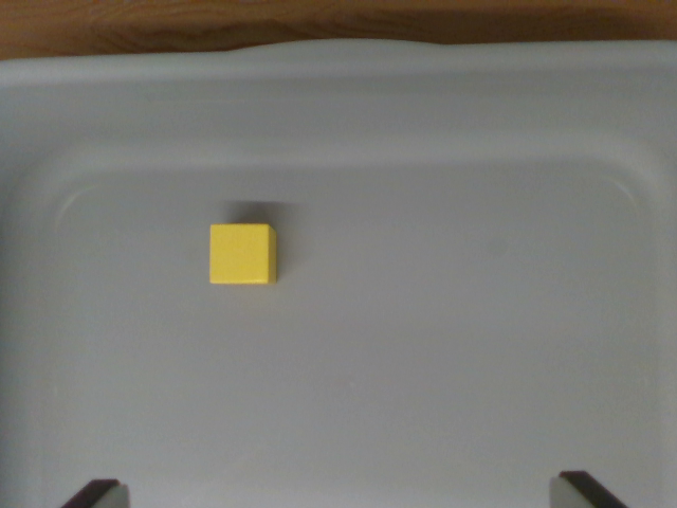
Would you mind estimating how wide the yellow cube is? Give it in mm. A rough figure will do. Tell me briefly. 48 millimetres wide.
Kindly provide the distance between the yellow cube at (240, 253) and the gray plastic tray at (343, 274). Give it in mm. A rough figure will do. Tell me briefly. Roughly 89 millimetres in a straight line.
